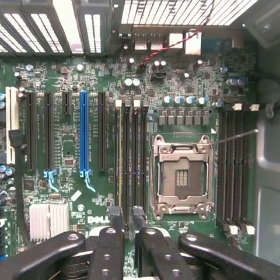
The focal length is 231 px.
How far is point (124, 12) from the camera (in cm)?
20.8
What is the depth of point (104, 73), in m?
0.269
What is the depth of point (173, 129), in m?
0.274
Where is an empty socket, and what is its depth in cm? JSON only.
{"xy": [182, 174], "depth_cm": 27.5}
